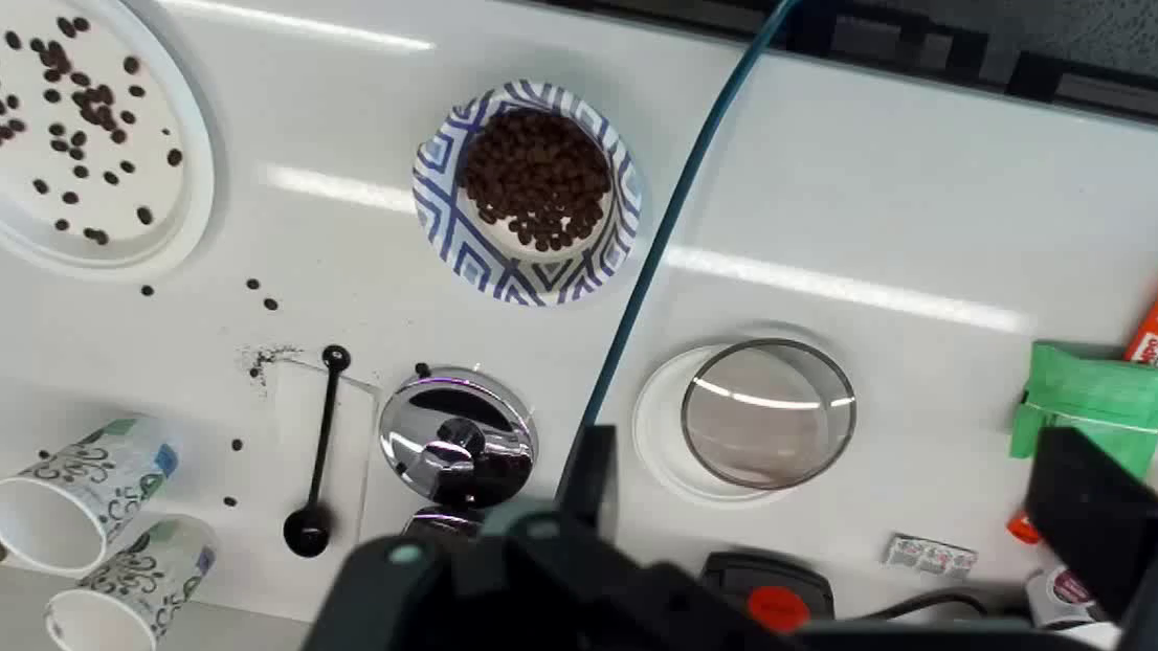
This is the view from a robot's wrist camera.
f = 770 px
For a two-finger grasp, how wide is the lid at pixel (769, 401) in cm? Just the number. 13.3
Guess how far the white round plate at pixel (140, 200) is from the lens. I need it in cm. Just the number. 56.2
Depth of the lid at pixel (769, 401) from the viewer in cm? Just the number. 59.4
